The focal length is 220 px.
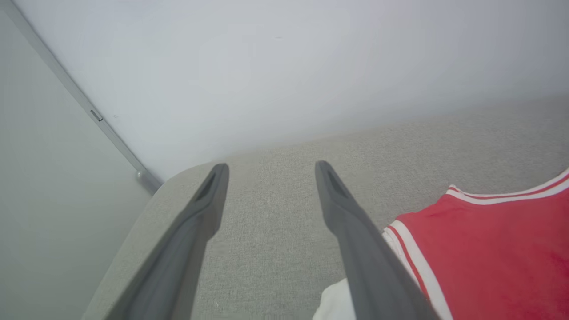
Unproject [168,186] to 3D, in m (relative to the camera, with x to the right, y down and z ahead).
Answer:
(-0.240, 0.070, 0.446)

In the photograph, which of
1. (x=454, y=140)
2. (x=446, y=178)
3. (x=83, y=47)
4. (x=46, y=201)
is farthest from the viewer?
(x=83, y=47)

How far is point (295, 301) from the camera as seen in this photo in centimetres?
20.6

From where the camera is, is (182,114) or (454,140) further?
(182,114)

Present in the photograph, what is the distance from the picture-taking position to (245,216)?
1.001 feet

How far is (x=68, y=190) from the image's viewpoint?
48.6 centimetres

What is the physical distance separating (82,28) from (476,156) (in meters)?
0.804

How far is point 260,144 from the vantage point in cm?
65.5

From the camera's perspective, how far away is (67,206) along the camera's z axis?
0.479 meters

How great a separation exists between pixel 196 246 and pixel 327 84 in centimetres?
52.8

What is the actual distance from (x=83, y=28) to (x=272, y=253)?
0.639 meters

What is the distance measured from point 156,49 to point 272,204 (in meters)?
0.464

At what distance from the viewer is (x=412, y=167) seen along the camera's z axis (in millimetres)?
301

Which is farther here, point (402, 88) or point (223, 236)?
point (402, 88)

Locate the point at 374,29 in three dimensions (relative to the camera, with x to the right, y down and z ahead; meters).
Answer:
(0.196, -0.267, 0.461)

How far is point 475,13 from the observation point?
0.432 metres

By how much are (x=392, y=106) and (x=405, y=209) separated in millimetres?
395

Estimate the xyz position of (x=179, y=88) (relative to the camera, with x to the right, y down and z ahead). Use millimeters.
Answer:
(-271, -167, 556)

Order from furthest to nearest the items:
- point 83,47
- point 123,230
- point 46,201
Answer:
1. point 123,230
2. point 83,47
3. point 46,201

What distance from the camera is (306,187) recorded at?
0.321m

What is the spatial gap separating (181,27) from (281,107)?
29.1 centimetres

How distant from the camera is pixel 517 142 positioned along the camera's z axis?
29.0cm

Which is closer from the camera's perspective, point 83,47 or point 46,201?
point 46,201
